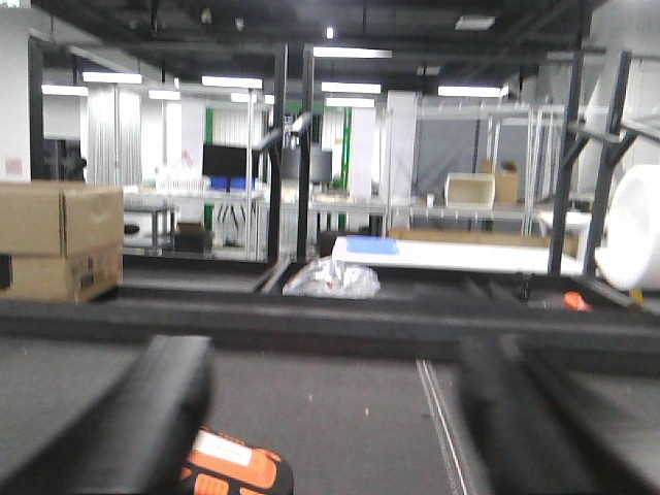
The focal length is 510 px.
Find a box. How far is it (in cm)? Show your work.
Position in the image: (78, 277)
Endpoints: (59, 257), (63, 301)
Size in pixels = sqrt((63 - 59)**2 + (301 - 257)**2) = 44 px
Real size ~ 9.1 cm
Distance = focal length * real size / size in pixels = 510 * 9.1 / 44 = 105.5 cm
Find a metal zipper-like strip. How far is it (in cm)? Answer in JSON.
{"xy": [436, 402], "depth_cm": 80.1}
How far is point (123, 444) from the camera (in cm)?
7.0
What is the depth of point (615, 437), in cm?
7.1
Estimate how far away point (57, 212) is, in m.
0.995
